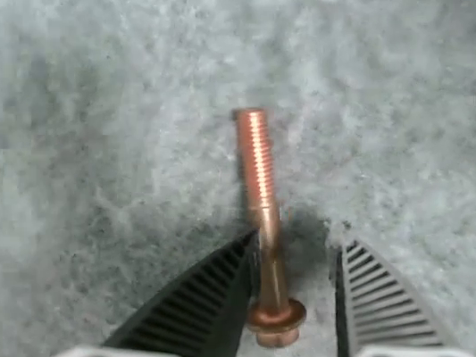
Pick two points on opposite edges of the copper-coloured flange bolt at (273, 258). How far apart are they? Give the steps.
Physical span ≈ 7.4 cm
Edges: (265, 112), (278, 347)
Span in the image = √((278 − 265)² + (347 − 112)²) = 235 px
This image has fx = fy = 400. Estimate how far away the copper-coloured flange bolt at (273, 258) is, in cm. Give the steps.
Depth = focal length × physical span / span in the image = 400 × 7.4 / 235 = 12.6 cm
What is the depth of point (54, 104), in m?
0.135
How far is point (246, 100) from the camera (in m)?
0.126
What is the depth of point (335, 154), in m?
0.125
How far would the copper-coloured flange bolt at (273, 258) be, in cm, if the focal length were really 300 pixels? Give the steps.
Depth = focal length × physical span / span in the image = 300 × 7.4 / 235 = 9.4 cm
